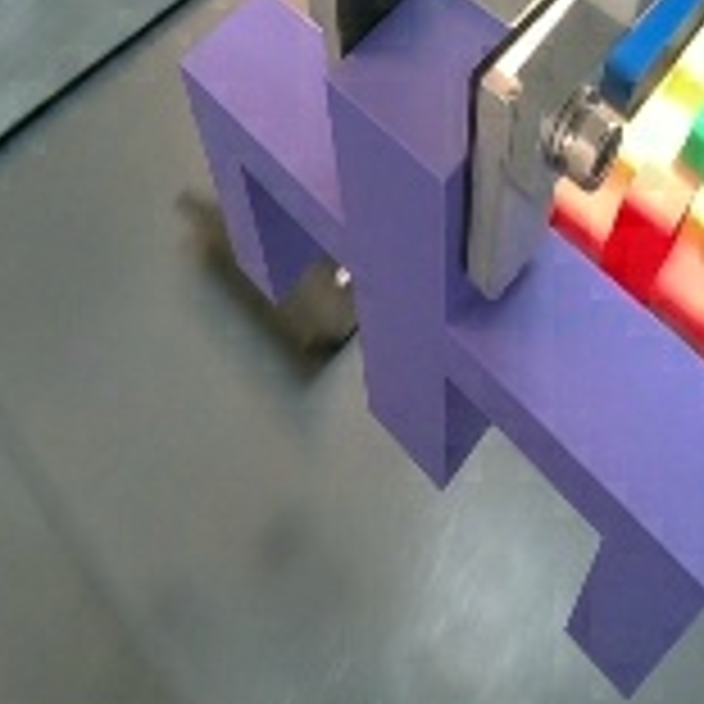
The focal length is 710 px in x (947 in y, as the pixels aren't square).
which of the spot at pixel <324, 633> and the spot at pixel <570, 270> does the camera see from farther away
spot at pixel <324, 633>
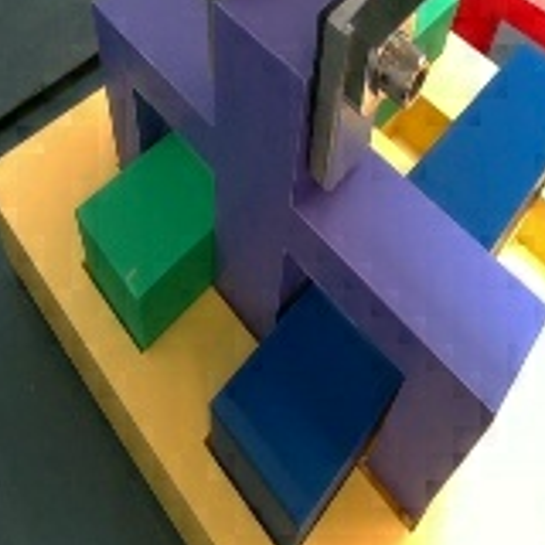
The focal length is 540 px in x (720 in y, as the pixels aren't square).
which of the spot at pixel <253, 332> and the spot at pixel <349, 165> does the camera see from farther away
spot at pixel <253, 332>
